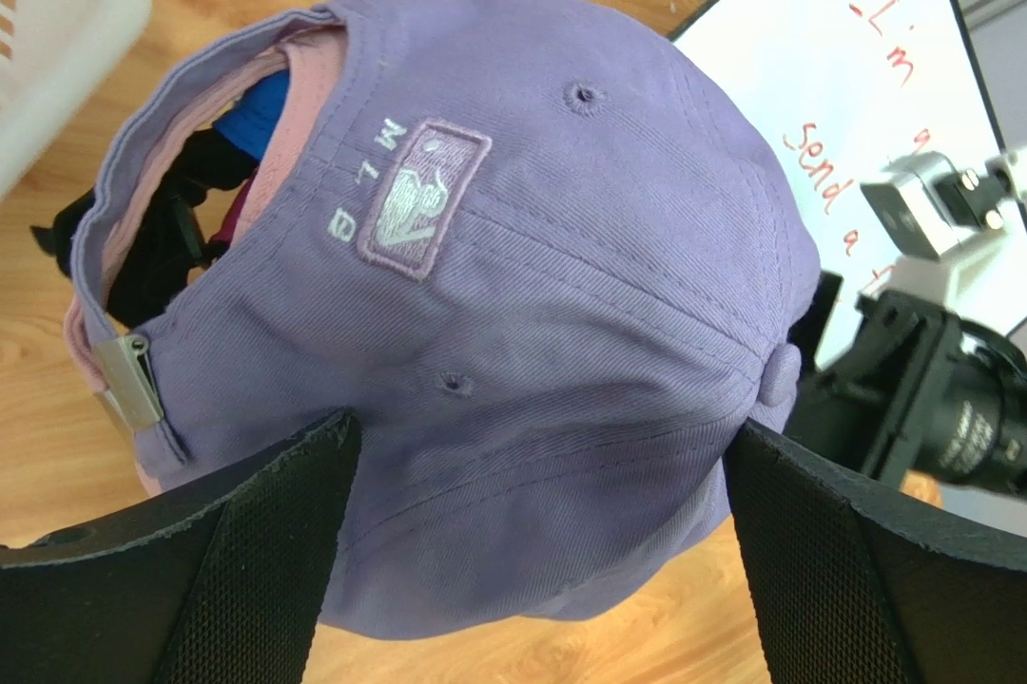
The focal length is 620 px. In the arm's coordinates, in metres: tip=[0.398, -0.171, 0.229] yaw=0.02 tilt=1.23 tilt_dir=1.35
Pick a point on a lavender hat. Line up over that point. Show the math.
Lavender hat: at (517, 276)
Where the gripper would land: (538, 426)
Error right in the image ≈ -0.026 m
Error up in the image ≈ 0.023 m
Image right, in the arm's axes = (cos(yaw), sin(yaw)) = (cos(0.02), sin(0.02)) = (1.000, 0.020)
Image up, in the arm's axes = (-sin(yaw), cos(yaw)) = (-0.020, 1.000)
Move = error right × image right + error up × image up = -0.026 × (1.000, 0.020) + 0.023 × (-0.020, 1.000) = (-0.026, 0.022) m
Goal = tip + move = (0.398, -0.171) + (-0.026, 0.022) = (0.372, -0.149) m
Distance to move = √((-0.026)² + 0.022²) = 0.034 m
Lined up before moving (within 0.02 m)? 0.034 ≥ 0.02, so no
